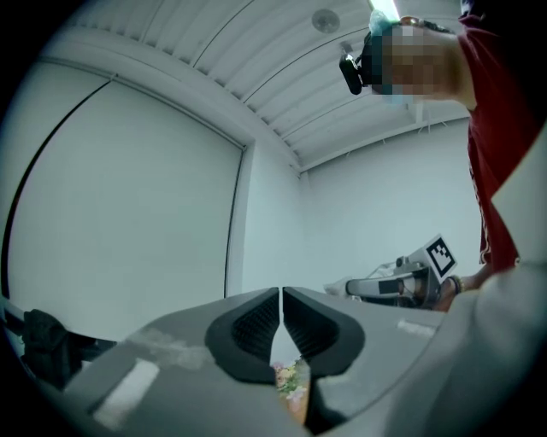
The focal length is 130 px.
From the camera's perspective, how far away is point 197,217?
91.0 cm

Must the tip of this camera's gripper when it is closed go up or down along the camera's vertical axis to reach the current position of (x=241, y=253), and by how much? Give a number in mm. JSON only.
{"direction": "down", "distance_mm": 201}

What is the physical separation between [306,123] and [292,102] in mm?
329

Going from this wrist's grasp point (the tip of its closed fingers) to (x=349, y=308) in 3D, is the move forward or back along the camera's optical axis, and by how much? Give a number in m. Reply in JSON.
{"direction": "back", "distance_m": 0.046}

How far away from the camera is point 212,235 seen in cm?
96.9

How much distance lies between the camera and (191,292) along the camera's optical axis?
73.2 centimetres

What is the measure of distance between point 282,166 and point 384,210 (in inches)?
55.76

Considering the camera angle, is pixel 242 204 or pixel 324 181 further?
pixel 324 181

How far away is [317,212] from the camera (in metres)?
1.788

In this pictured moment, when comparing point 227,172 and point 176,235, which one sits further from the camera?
point 227,172

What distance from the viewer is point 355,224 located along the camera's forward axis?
141.4cm

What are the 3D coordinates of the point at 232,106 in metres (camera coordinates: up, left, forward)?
(1.246, 0.474, 1.100)

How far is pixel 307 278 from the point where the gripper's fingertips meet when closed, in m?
1.627

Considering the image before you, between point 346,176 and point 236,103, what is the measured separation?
1.688m

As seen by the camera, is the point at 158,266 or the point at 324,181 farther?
the point at 324,181

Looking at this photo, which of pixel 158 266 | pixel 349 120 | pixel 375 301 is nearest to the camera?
pixel 375 301

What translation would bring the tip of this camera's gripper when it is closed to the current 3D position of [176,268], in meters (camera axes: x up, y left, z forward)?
(-0.271, 0.664, 0.593)

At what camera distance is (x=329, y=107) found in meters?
1.204

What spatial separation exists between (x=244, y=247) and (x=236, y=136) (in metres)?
1.275

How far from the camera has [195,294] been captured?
74.3 centimetres

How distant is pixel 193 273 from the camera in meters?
0.781

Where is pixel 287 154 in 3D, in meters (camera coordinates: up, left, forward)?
(0.948, -0.176, 1.731)

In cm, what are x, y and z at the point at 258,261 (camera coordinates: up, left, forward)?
(-34.3, 13.7, 101.5)

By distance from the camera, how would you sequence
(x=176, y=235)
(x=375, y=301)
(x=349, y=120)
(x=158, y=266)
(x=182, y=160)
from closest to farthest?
(x=375, y=301) → (x=158, y=266) → (x=176, y=235) → (x=182, y=160) → (x=349, y=120)

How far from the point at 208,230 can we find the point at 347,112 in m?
2.061

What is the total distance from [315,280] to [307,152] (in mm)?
1899

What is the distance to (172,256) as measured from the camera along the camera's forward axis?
0.701 metres
